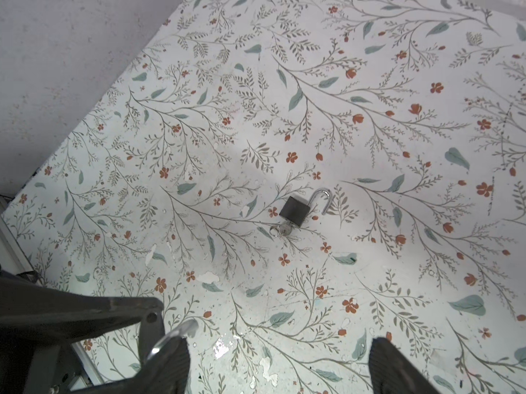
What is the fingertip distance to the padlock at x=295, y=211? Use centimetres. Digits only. 22.9
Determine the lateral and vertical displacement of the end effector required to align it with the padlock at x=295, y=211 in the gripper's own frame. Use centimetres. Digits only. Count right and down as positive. (2.3, 5.4)
